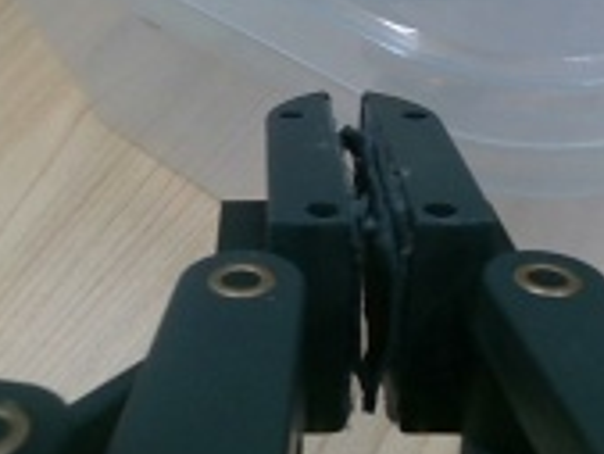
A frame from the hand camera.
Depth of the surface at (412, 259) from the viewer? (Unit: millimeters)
Close to 84 mm.

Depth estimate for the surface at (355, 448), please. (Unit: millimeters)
183 mm from the camera.

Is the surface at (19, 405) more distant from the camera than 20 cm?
No.

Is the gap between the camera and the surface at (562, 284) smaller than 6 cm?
No.

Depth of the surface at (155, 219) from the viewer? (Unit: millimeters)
220 mm, roughly.

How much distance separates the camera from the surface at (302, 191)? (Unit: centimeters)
It's roughly 9.3 cm from the lens.

